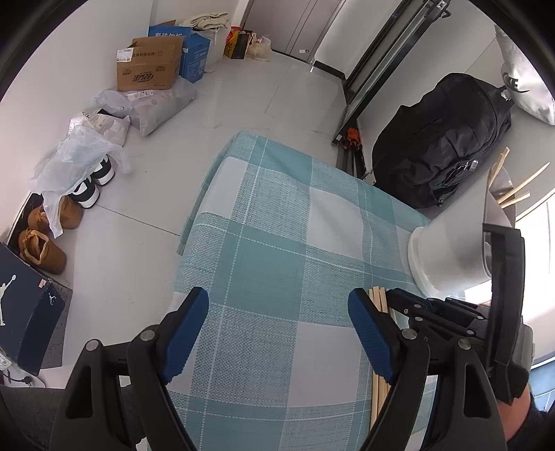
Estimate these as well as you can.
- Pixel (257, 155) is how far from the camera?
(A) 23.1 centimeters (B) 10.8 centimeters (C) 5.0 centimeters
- (A)
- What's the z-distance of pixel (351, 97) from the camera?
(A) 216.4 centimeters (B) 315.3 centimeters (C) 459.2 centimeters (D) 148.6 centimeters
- (D)
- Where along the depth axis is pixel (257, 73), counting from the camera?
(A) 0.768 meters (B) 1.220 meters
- (B)
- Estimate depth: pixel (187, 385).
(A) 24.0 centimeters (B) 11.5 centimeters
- (B)
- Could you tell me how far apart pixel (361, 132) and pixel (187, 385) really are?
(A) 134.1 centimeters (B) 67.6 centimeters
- (A)
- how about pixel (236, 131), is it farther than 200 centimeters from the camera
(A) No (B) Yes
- (A)
